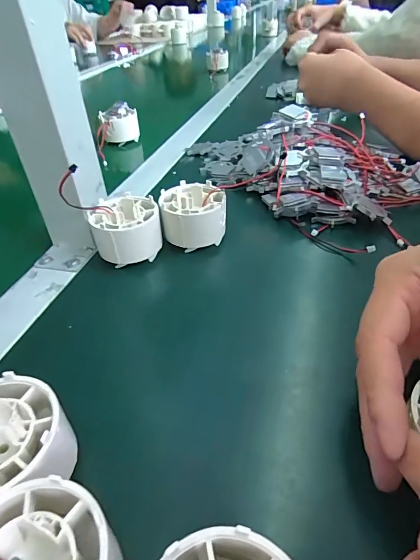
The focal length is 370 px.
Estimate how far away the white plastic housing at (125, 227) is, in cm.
28.6
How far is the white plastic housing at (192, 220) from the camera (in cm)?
29.8
